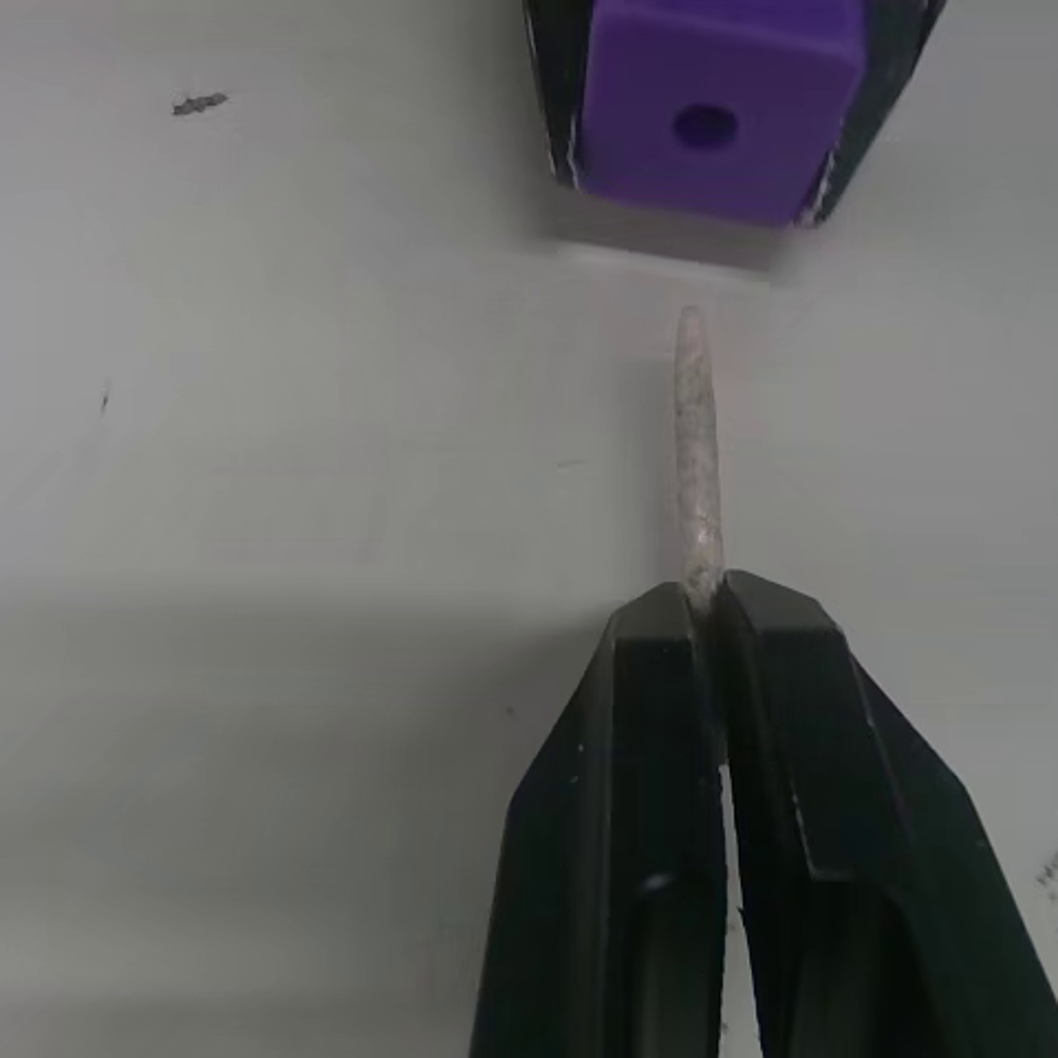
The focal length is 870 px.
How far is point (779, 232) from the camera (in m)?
0.129
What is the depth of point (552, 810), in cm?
6.6
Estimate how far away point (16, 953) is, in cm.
9.6
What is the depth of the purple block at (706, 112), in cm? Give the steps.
Real size ≈ 3.0 cm
Edges: (583, 112), (845, 112)
Size in the image = 845 - 583 = 262 px
Distance from the camera = focal length × real size / size in the image = 870 × 3.0 / 262 = 10.0 cm
